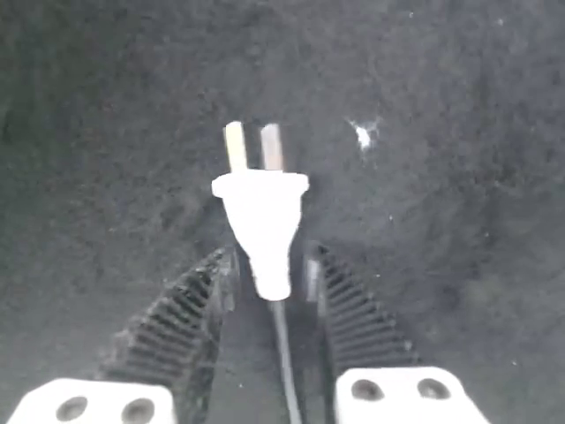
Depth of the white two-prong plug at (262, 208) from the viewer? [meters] 0.102 m
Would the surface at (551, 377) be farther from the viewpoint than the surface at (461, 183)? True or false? true
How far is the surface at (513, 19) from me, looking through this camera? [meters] 0.106 m
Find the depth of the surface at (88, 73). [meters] 0.104 m
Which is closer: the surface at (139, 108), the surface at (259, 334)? the surface at (139, 108)
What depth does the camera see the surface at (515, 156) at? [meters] 0.119 m
